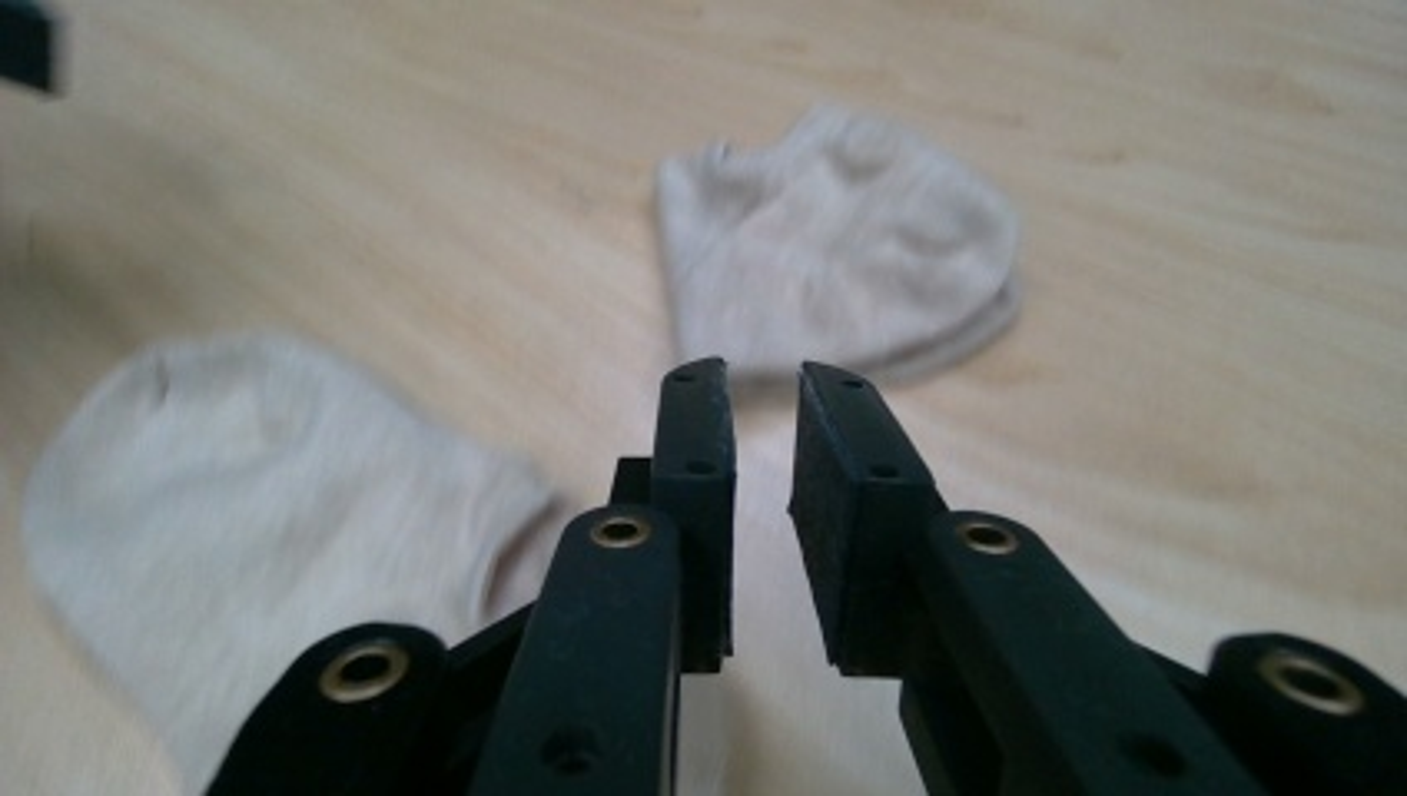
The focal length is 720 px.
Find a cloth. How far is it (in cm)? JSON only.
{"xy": [837, 237], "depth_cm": 18.0}
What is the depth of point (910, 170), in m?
0.179
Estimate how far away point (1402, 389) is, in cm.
16.7
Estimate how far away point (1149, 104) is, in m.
0.237
